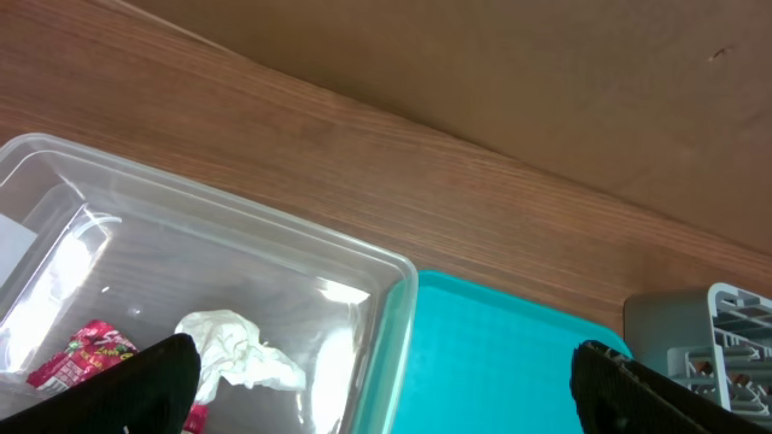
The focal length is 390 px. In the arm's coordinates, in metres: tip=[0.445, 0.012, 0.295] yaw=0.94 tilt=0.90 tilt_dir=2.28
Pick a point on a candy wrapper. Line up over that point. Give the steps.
Candy wrapper: at (100, 349)
Where the gripper would land: (294, 377)
Error right in the image ≈ -0.153 m
Error up in the image ≈ 0.017 m
Image right, in the arm's axes = (cos(yaw), sin(yaw)) = (cos(0.94), sin(0.94)) = (0.590, 0.808)
Image up, in the arm's axes = (-sin(yaw), cos(yaw)) = (-0.808, 0.590)
Move = error right × image right + error up × image up = -0.153 × (0.590, 0.808) + 0.017 × (-0.808, 0.590) = (-0.104, -0.114) m
Target = tip + move = (0.445, 0.012) + (-0.104, -0.114) = (0.341, -0.102) m
Length of the move = √((-0.104)² + (-0.114)²) = 0.154 m
Lined up before moving (within 0.02 m)? 0.154 ≥ 0.02, so no
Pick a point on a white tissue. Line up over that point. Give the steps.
White tissue: at (250, 363)
Where the gripper would land: (294, 377)
Error right in the image ≈ -0.038 m
Error up in the image ≈ 0.009 m
Image right, in the arm's axes = (cos(yaw), sin(yaw)) = (cos(0.94), sin(0.94)) = (0.590, 0.808)
Image up, in the arm's axes = (-sin(yaw), cos(yaw)) = (-0.808, 0.590)
Move = error right × image right + error up × image up = -0.038 × (0.590, 0.808) + 0.009 × (-0.808, 0.590) = (-0.030, -0.025) m
Target = tip + move = (0.445, 0.012) + (-0.030, -0.025) = (0.415, -0.013) m
Length of the move = √((-0.030)² + (-0.025)²) = 0.039 m
Lined up before moving (within 0.02 m)? 0.039 ≥ 0.02, so no
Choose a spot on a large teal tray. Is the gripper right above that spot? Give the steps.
Large teal tray: at (495, 342)
Where the gripper would land: (294, 377)
Error right in the image ≈ 0.212 m
Error up in the image ≈ 0.039 m
Image right, in the arm's axes = (cos(yaw), sin(yaw)) = (cos(0.94), sin(0.94)) = (0.590, 0.808)
Image up, in the arm's axes = (-sin(yaw), cos(yaw)) = (-0.808, 0.590)
Move = error right × image right + error up × image up = 0.212 × (0.590, 0.808) + 0.039 × (-0.808, 0.590) = (0.094, 0.194) m
Target = tip + move = (0.445, 0.012) + (0.094, 0.194) = (0.539, 0.206) m
Length of the move = √(0.094² + 0.194²) = 0.216 m
Lined up (within 0.02 m)? 0.216 ≥ 0.02, so no
